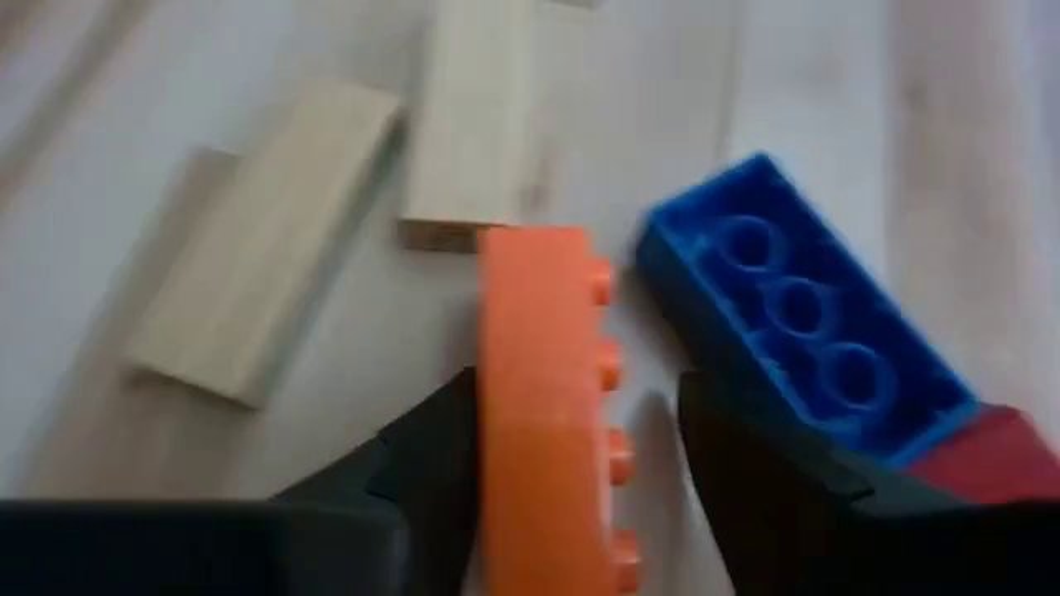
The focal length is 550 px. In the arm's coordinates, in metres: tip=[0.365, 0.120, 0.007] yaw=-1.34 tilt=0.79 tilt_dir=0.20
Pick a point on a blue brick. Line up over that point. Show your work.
Blue brick: at (804, 331)
Going straight down, the gripper lands at: (594, 396)
Offset right in the picture ≈ 0.041 m
Offset up in the picture ≈ 0.011 m
Picture right, in the arm's axes = (cos(yaw), sin(yaw)) = (cos(-1.34), sin(-1.34)) = (0.229, -0.973)
Picture up, in the arm's axes = (-sin(yaw), cos(yaw)) = (0.973, 0.229)
Move = offset right × picture right + offset up × picture up = 0.041 × (0.229, -0.973) + 0.011 × (0.973, 0.229) = (0.020, -0.037) m
New position = tip + move = (0.365, 0.120) + (0.020, -0.037) = (0.385, 0.083) m
Distance to move = √(0.020² + (-0.037)²) = 0.042 m
Lined up already (within 0.02 m)? 0.042 ≥ 0.02, so no
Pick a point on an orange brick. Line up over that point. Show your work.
Orange brick: at (549, 413)
Going straight down, the gripper lands at: (594, 396)
Offset right in the picture ≈ -0.010 m
Offset up in the picture ≈ -0.009 m
Picture right, in the arm's axes = (cos(yaw), sin(yaw)) = (cos(-1.34), sin(-1.34)) = (0.229, -0.973)
Picture up, in the arm's axes = (-sin(yaw), cos(yaw)) = (0.973, 0.229)
Move = offset right × picture right + offset up × picture up = -0.010 × (0.229, -0.973) + (-0.009) × (0.973, 0.229) = (-0.011, 0.008) m
New position = tip + move = (0.365, 0.120) + (-0.011, 0.008) = (0.354, 0.128) m
Distance to move = √((-0.011)² + 0.008²) = 0.014 m
Lined up already (within 0.02 m)? 0.014 < 0.02, so yes
